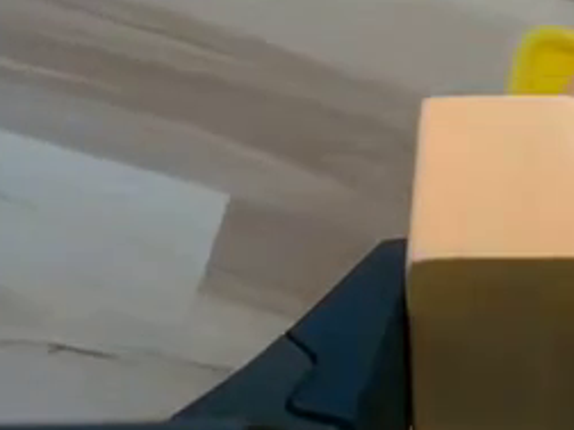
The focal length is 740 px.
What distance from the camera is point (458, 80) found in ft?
0.816

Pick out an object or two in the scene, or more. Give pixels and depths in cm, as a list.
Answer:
- orange block (527, 280): 8.2 cm

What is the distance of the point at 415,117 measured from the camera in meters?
0.248

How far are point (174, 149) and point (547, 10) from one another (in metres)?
0.139

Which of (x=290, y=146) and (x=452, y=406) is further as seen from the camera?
(x=290, y=146)

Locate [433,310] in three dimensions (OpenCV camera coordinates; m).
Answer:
(0.017, 0.011, 0.086)

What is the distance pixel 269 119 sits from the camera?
0.252 meters

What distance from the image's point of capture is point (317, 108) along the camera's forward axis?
9.89 inches

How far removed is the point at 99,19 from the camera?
26.1cm

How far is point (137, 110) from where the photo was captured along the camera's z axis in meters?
0.255

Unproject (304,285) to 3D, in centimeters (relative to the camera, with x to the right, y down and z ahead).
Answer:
(0.7, 2.2, 24.3)

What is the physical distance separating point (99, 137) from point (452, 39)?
122 mm

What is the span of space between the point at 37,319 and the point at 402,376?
0.184 meters

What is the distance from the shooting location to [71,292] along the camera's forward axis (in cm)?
24.8

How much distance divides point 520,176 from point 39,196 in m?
0.187

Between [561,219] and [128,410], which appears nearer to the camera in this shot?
[561,219]

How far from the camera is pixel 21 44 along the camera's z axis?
26.1 cm
